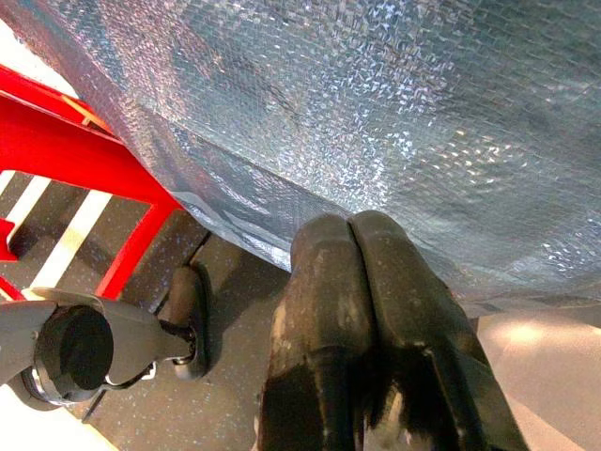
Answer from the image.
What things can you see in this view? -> Shiny woven sheet, red frame, grey jointed robot arm, dark gripper fingers, speckled floor
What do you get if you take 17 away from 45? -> Taking 17 away from 45 leaves 28.
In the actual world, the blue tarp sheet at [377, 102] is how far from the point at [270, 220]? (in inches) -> 6.7
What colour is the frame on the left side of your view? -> Bright red
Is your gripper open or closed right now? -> My gripper looks closed, with its two dark fingers pressed together.
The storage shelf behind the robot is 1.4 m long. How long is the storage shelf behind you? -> 1.4 m
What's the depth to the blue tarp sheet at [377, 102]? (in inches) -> 4.7
